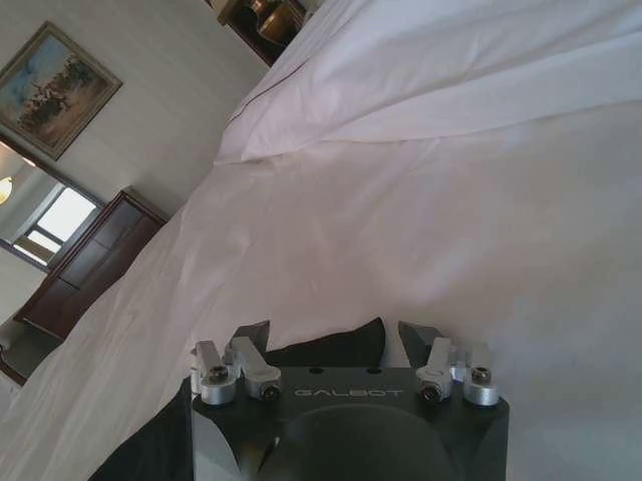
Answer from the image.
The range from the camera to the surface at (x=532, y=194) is one hundred ninety-two millimetres.
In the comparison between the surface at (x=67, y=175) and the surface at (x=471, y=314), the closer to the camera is the surface at (x=471, y=314).
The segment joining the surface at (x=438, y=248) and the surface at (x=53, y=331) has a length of three thousand three hundred twenty millimetres.
